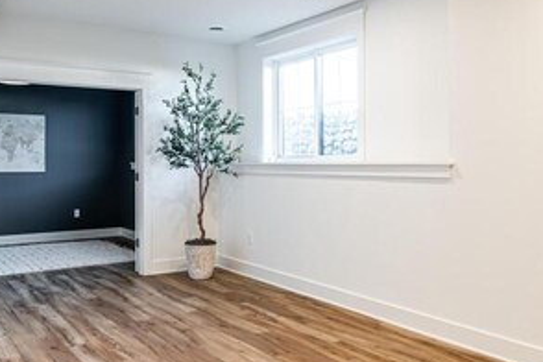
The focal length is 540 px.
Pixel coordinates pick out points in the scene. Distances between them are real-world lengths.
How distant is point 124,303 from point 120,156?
4.13 metres

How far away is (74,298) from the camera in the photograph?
468 cm

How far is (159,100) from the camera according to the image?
5578 mm

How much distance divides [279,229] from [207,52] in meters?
2.14

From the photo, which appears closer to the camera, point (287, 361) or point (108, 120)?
point (287, 361)

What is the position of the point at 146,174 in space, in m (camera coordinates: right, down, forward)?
(-1.30, -0.07, 5.55)

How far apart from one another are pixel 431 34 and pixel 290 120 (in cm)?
189

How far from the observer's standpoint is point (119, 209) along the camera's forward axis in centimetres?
829

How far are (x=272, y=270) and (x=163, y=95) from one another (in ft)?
7.01

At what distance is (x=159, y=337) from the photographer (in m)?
3.66

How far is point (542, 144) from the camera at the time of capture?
2.94 m

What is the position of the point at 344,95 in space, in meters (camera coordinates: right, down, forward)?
(0.64, -0.77, 4.73)

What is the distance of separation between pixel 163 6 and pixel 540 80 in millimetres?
2994

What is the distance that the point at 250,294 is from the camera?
15.7 ft

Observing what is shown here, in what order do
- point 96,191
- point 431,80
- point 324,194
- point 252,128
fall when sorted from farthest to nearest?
point 96,191, point 252,128, point 324,194, point 431,80

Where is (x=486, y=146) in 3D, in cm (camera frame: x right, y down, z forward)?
(128, -21, 321)

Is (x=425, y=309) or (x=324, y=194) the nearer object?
(x=425, y=309)

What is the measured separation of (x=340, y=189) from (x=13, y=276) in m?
3.52

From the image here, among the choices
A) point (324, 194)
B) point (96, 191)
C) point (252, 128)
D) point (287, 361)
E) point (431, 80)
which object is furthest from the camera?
point (96, 191)

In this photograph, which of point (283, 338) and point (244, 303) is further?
point (244, 303)

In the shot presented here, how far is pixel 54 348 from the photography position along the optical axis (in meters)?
3.45

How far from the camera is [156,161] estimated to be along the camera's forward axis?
558cm

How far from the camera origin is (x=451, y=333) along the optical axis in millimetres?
3458
